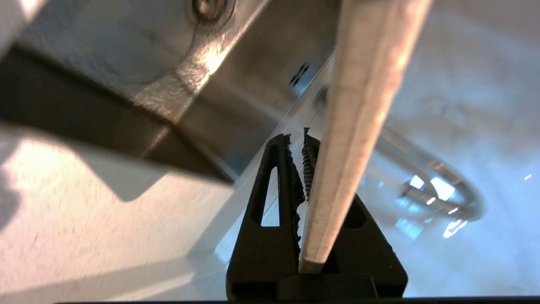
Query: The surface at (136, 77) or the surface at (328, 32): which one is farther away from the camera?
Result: It would be the surface at (328, 32).
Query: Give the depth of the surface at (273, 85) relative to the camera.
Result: Close to 55.1 cm.
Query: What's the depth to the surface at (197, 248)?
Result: Approximately 52.5 cm.
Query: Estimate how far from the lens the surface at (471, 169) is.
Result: Roughly 50.2 cm.
